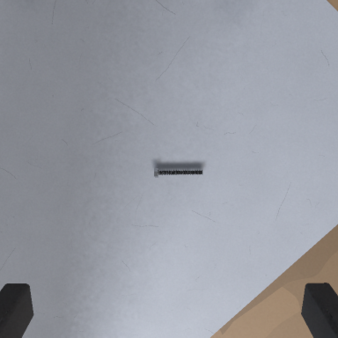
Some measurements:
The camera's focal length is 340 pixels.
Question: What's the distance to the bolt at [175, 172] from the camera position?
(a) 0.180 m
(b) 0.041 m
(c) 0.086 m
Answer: (a) 0.180 m

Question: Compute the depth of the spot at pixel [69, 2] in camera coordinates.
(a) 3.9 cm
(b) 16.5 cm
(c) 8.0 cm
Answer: (b) 16.5 cm

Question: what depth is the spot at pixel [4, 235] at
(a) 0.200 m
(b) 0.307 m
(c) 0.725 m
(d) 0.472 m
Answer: (a) 0.200 m

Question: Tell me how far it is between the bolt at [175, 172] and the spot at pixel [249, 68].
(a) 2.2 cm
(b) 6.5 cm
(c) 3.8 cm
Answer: (b) 6.5 cm

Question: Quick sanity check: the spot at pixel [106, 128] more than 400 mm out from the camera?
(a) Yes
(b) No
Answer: (b) No

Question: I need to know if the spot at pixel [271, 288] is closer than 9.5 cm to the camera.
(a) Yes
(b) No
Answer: (b) No

